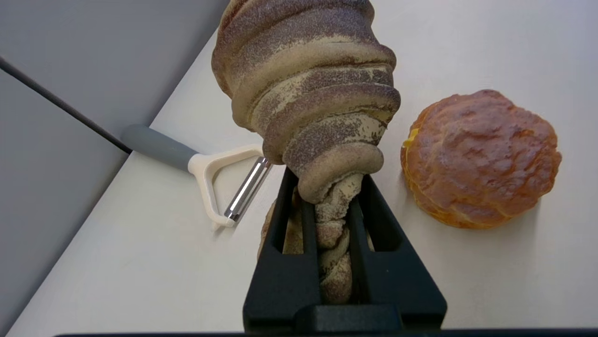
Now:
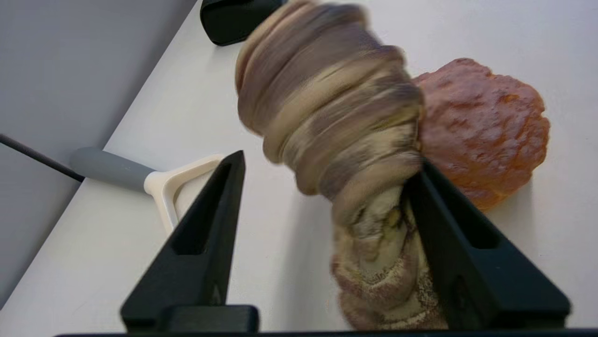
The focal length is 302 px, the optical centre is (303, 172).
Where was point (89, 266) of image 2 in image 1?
[135, 230]
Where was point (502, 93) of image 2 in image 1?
[518, 129]
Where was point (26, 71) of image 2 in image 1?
[94, 53]
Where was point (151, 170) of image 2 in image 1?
[195, 152]
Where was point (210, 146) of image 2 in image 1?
[247, 136]
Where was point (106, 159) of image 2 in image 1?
[153, 137]
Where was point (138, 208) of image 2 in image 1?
[179, 185]
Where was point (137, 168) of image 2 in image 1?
[182, 149]
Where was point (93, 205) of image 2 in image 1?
[139, 177]
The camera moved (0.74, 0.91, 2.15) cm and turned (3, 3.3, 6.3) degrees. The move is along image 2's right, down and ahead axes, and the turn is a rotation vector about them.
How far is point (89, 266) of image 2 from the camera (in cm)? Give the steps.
In image 1: (135, 230)
Lens distortion: small
With the camera's turn undone = (135, 230) rotated by (-3, -3.3, -6.3) degrees = (118, 269)
Shift in x = 118 - 89 = 29 px
Pixels from centre = 118 - 303 = -185 px
Depth = (focal length * move right - pixels from centre * move ahead) / shift = (302 * 0.74 - (-185) * 2.15) / 29 = (223.48 - (-397.75)) / 29 = 621.23 / 29 = 21.4 cm
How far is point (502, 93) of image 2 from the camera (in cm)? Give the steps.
In image 1: (518, 129)
Lens distortion: small
With the camera's turn undone = (518, 129) rotated by (-3, -3.3, -6.3) degrees = (486, 125)
Shift in y = 125 - 93 = 32 px
Pixels from centre = 125 - 172 = -47 px
Depth = (focal length * move down - pixels from centre * move ahead) / shift = (302 * 0.91 - (-47) * 2.15) / 32 = (274.82 - (-101.05)) / 32 = 375.87 / 32 = 11.7 cm
